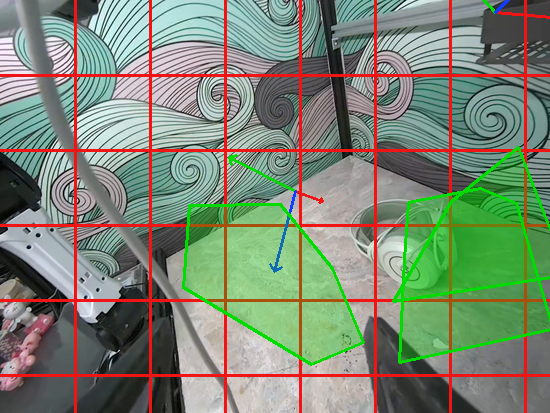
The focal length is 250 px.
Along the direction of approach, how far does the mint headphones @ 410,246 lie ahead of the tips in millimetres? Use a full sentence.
Along where the gripper points, the separation between its tips and the mint headphones @ 410,246 is 276 millimetres.
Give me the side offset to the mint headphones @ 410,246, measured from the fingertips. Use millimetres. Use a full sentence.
Lining my fingers up with the mint headphones @ 410,246 takes a sideways move of 247 millimetres right.
